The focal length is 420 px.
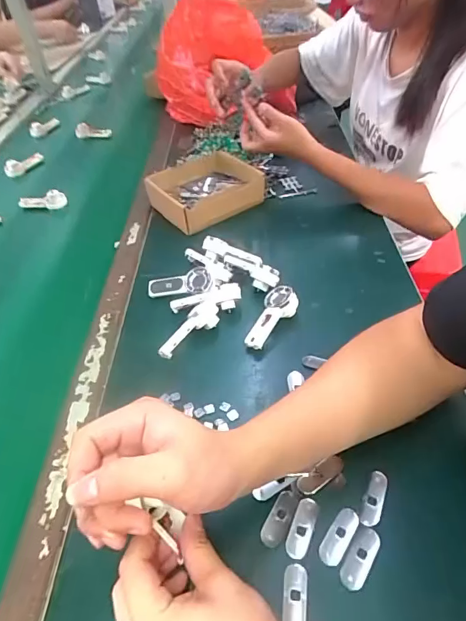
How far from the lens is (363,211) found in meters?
0.73

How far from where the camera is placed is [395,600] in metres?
0.32

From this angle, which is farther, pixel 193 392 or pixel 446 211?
pixel 446 211

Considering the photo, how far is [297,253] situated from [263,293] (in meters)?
0.11

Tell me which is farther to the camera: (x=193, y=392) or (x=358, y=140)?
(x=358, y=140)

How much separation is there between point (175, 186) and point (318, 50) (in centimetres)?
51.3

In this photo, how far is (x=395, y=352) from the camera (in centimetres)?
38.3

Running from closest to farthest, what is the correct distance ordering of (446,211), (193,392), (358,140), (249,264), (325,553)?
(325,553) < (193,392) < (249,264) < (446,211) < (358,140)

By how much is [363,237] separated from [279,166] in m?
0.25

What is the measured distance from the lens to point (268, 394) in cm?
46.7

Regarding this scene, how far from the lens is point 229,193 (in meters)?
0.69

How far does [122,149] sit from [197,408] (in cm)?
79.6

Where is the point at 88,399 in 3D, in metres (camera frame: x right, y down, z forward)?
(-0.164, 0.102, 0.480)

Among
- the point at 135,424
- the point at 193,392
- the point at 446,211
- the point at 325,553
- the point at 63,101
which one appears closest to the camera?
the point at 135,424

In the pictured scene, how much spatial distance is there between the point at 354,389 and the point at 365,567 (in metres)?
0.14

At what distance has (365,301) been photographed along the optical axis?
56.7 cm

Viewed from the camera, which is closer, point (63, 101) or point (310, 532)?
point (310, 532)

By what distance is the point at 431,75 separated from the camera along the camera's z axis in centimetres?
69.4

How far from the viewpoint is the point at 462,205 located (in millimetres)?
666

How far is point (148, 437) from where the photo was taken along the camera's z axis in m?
0.29

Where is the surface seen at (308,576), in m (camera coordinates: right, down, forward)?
(0.061, 0.215, 0.341)

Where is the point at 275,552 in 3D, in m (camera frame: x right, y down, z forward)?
(0.036, 0.205, 0.358)

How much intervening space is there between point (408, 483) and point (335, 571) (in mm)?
109
